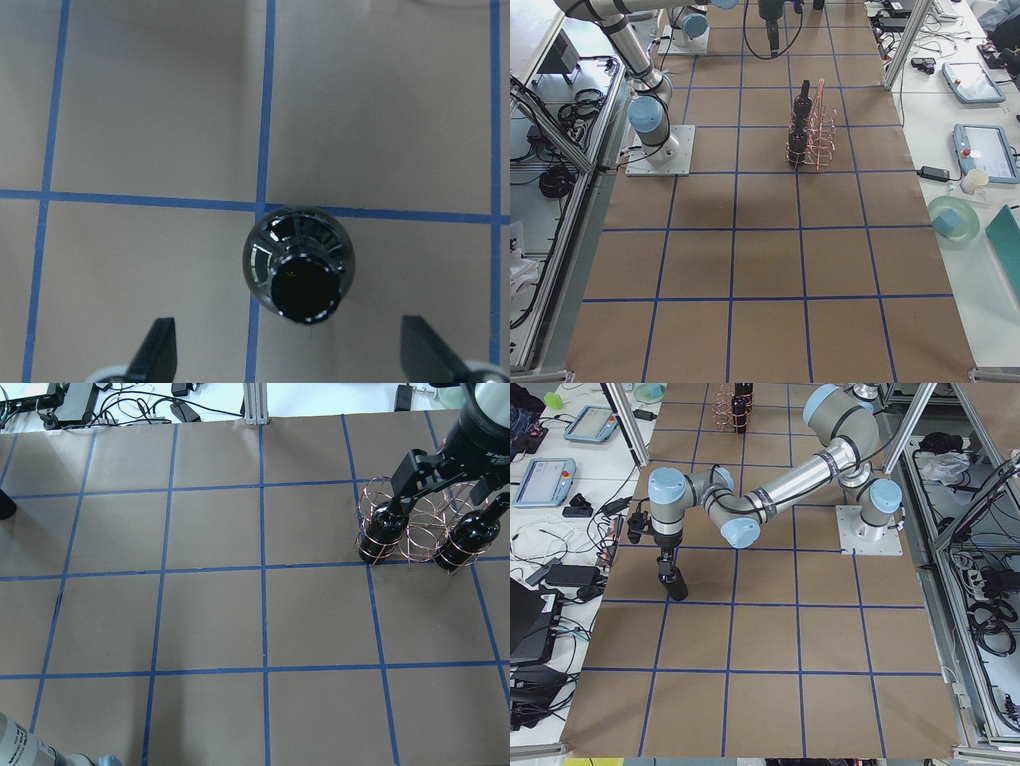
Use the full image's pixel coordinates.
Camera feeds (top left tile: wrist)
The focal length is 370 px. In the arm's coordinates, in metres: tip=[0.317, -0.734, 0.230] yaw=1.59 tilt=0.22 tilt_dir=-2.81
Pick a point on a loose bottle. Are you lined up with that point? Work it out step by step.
Loose bottle: pixel (303, 266)
Spot straight below the gripper: (284, 270)
Gap right in the image: about 0.007 m
Gap up in the image: about 0.028 m
Image right, in the arm's axes = (cos(yaw), sin(yaw)) = (cos(1.59), sin(1.59)) = (-0.019, 1.000)
Image up, in the arm's axes = (-sin(yaw), cos(yaw)) = (-1.000, -0.019)
Move = gap right * image right + gap up * image up = 0.007 * (-0.019, 1.000) + 0.028 * (-1.000, -0.019) = (-0.028, 0.006) m
Target = tip + move = (0.317, -0.734) + (-0.028, 0.006) = (0.289, -0.728) m
Distance to move = sqrt((-0.028)^2 + 0.006^2) = 0.029 m
Lined up (within 0.02 m)? 0.029 >= 0.02, so no
